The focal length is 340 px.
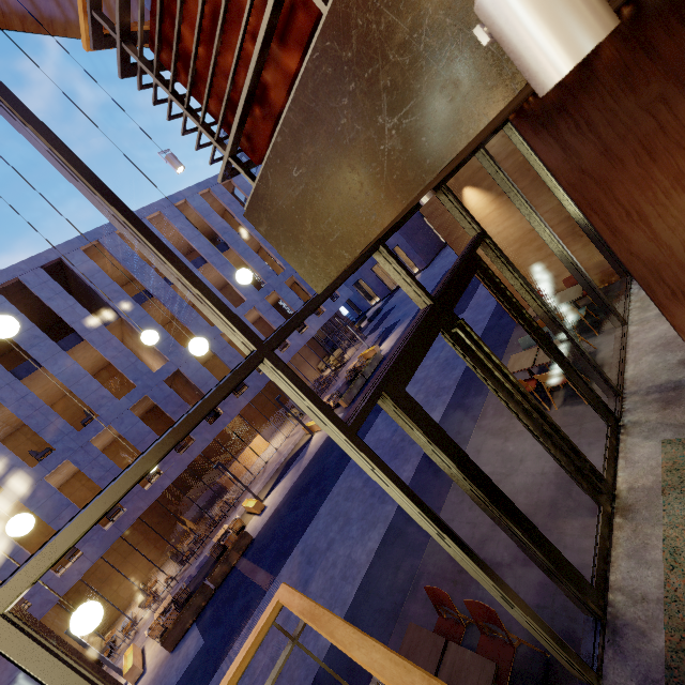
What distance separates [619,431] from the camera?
525cm

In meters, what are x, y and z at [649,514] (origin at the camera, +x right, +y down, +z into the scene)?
(3.71, 2.08, 4.14)

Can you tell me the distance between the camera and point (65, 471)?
56.2 feet

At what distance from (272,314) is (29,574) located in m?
21.1

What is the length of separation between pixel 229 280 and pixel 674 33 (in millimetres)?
21159

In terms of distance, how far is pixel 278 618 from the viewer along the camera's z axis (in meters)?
8.66

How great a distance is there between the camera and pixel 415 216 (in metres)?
36.7

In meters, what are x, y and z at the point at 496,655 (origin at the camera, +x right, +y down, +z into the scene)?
(1.69, 3.45, 3.78)

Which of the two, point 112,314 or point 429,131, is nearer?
point 429,131

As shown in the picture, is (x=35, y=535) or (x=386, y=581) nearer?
(x=386, y=581)

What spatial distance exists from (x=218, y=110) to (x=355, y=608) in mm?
8515

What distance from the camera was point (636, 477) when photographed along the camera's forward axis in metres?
4.57

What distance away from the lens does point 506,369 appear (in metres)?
4.20

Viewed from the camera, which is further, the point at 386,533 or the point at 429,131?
the point at 386,533

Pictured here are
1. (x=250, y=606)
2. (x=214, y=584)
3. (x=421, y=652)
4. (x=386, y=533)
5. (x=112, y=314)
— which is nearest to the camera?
(x=421, y=652)

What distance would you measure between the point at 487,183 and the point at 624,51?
17.1ft

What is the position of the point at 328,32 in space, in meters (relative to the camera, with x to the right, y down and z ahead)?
(-0.05, -1.01, 1.12)

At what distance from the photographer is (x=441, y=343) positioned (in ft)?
49.8

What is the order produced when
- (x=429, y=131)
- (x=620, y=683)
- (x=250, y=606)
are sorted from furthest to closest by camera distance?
(x=250, y=606) → (x=620, y=683) → (x=429, y=131)

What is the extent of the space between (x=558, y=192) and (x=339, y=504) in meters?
10.3

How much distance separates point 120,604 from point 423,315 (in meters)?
25.3

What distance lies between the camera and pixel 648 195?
3.97 m

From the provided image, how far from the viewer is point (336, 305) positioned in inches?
994
